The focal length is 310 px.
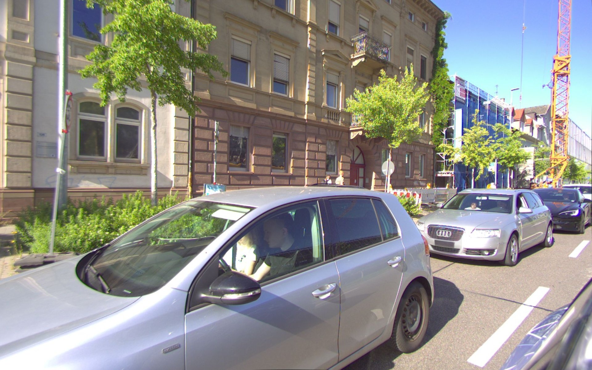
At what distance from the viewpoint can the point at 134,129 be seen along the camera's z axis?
35.3 feet

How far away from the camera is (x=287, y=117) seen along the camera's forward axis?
48.7 ft

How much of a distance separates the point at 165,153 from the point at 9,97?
14.5 ft

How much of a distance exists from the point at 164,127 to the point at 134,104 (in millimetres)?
1171

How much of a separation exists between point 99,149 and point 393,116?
37.2ft

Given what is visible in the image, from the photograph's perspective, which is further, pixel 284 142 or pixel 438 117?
pixel 438 117

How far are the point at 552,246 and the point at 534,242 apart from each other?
1191mm

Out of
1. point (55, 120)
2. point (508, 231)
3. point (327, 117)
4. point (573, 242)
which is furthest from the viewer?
point (327, 117)

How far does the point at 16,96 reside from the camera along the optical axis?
28.0 feet

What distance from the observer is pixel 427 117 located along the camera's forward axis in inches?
969

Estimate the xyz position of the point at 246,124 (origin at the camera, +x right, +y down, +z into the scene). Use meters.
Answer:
(-2.01, -2.41, 13.45)

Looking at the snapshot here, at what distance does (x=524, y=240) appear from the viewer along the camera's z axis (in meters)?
6.12

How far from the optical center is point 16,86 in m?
8.53

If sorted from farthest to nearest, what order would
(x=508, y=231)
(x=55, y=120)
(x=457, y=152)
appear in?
(x=457, y=152) → (x=55, y=120) → (x=508, y=231)

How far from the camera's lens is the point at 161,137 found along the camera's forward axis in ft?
36.8

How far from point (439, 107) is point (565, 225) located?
700 inches

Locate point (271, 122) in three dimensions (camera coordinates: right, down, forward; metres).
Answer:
(-0.96, -2.63, 14.28)

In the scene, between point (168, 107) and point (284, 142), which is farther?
point (284, 142)

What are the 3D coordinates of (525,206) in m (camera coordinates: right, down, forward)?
(4.87, 0.50, 6.39)

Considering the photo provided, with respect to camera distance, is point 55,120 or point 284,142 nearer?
point 55,120

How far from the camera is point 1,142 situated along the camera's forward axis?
27.6 feet

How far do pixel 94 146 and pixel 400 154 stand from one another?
18361mm

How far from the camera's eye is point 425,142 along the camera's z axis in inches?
942
